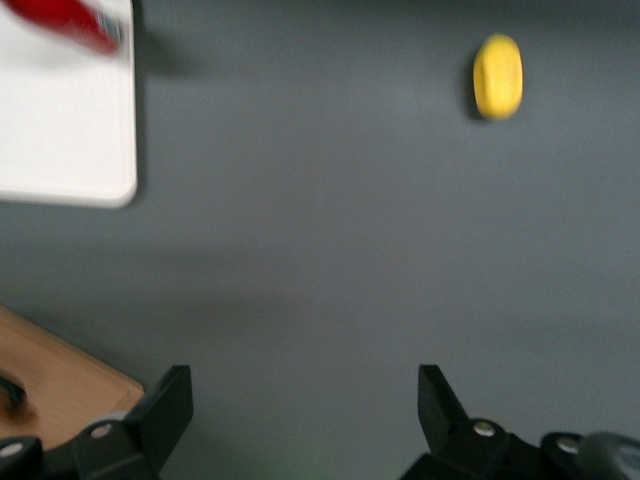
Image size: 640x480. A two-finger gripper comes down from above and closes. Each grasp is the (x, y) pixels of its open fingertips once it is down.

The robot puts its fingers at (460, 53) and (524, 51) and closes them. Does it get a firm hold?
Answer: Yes

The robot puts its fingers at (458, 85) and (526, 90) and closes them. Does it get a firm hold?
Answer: Yes

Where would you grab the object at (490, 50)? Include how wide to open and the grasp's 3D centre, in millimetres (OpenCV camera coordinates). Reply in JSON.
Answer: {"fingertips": [[458, 74], [526, 83]], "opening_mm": 83, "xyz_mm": [197, -189, 448]}

